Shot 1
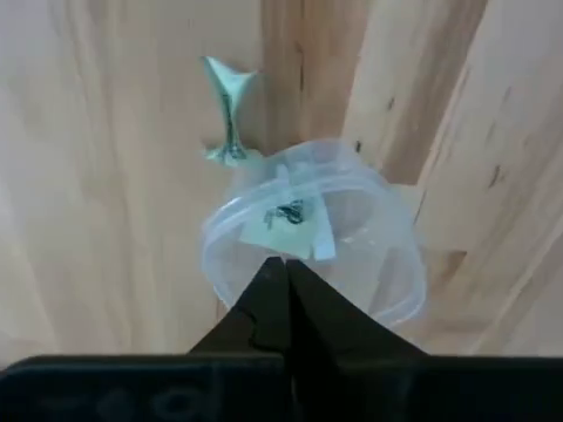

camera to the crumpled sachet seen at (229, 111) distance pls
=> 0.177m.
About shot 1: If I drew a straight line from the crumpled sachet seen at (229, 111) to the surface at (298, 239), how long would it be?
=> 0.074m.
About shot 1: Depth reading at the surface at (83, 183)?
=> 0.201m.
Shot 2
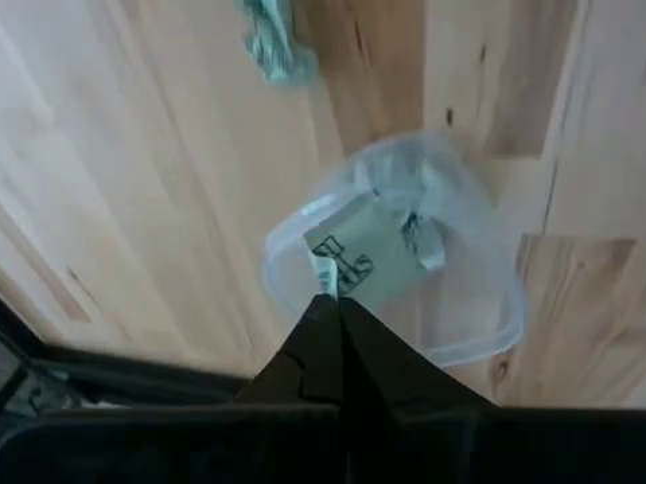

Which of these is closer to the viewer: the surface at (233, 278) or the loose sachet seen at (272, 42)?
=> The loose sachet seen at (272, 42).
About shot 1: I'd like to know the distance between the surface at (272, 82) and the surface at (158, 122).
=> 0.058m.
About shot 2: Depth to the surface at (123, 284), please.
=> 0.309m.
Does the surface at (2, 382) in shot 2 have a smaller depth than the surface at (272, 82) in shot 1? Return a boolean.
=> False
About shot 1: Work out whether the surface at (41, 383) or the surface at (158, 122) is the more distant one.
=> The surface at (158, 122).
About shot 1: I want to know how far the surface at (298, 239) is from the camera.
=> 0.201m.
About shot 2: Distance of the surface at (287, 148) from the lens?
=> 0.196m.
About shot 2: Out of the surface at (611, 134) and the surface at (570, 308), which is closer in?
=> The surface at (611, 134).
